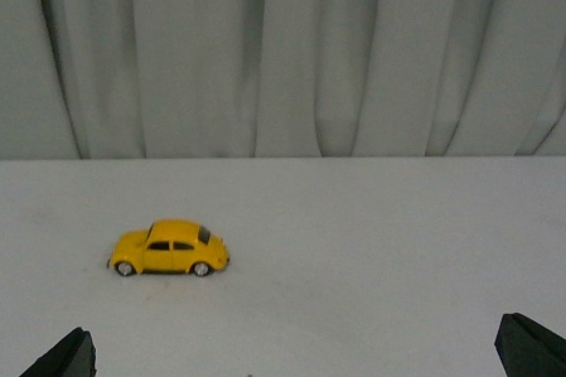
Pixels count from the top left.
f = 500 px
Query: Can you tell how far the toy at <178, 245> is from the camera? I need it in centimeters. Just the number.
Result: 47.1
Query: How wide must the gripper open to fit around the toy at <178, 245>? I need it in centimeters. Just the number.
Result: 5.0
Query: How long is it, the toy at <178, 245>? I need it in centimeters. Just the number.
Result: 10.8
